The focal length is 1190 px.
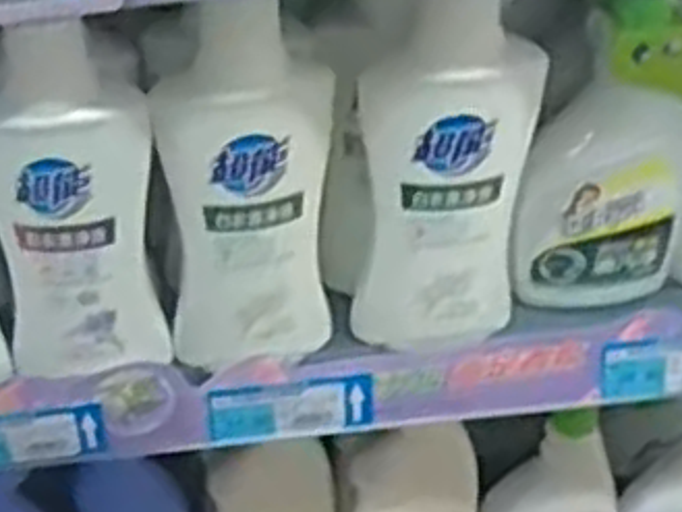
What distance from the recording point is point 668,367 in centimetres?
76.6

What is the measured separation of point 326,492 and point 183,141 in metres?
0.341

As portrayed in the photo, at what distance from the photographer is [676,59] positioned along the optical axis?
2.197ft

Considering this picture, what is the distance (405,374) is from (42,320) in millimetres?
221

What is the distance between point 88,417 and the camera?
2.313 feet

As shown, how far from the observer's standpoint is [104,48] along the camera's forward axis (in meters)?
0.630

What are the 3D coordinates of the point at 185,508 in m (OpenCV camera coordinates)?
(-0.113, 0.185, 0.852)

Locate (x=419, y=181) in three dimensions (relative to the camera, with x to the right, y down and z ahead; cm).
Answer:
(4.1, -4.0, 65.3)

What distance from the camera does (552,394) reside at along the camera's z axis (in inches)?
29.60

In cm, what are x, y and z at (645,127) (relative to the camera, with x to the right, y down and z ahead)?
(16.9, -7.1, 70.4)

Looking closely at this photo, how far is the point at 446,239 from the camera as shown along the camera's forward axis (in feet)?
2.236

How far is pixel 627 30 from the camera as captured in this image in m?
0.665

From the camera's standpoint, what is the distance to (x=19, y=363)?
682mm

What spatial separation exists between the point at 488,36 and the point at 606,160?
145mm

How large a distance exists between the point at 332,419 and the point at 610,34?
272mm

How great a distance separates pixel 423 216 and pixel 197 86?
0.485 feet

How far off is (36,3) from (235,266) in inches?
7.77

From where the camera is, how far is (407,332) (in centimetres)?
71.6
